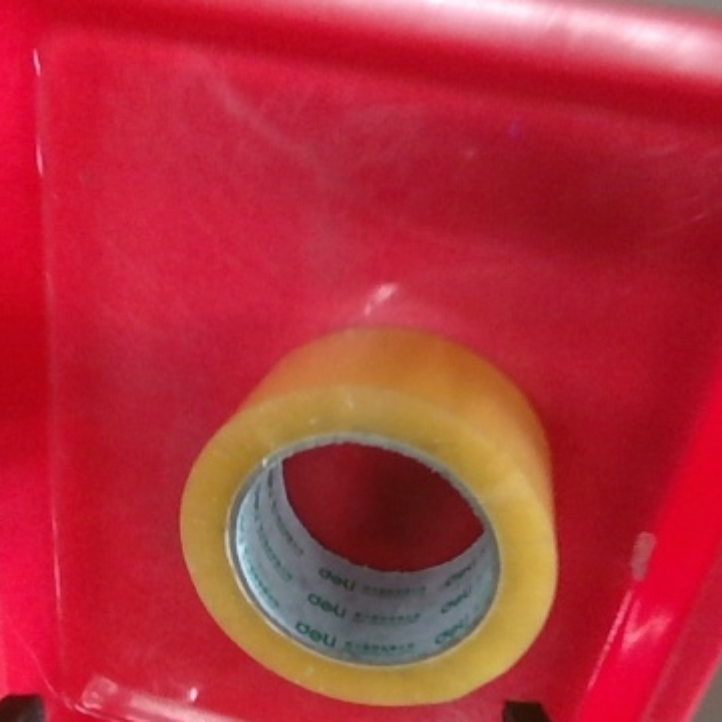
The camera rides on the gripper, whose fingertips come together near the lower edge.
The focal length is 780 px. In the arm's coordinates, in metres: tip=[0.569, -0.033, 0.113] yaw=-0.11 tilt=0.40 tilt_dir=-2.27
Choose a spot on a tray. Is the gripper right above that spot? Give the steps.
Tray: pixel (7, 414)
Where the gripper would land: (374, 462)
Offset right in the picture: about -0.128 m
Offset up in the picture: about 0.015 m
Picture right, in the arm's axes = (cos(yaw), sin(yaw)) = (cos(-0.11), sin(-0.11)) = (0.994, -0.110)
Picture up, in the arm's axes = (-sin(yaw), cos(yaw)) = (0.110, 0.994)
Move = offset right * picture right + offset up * picture up = -0.128 * (0.994, -0.110) + 0.015 * (0.110, 0.994) = (-0.126, 0.029) m
Goal = tip + move = (0.569, -0.033) + (-0.126, 0.029) = (0.443, -0.004) m
Distance to move = sqrt((-0.126)^2 + 0.029^2) = 0.129 m
Lined up (within 0.02 m)? 0.129 >= 0.02, so no
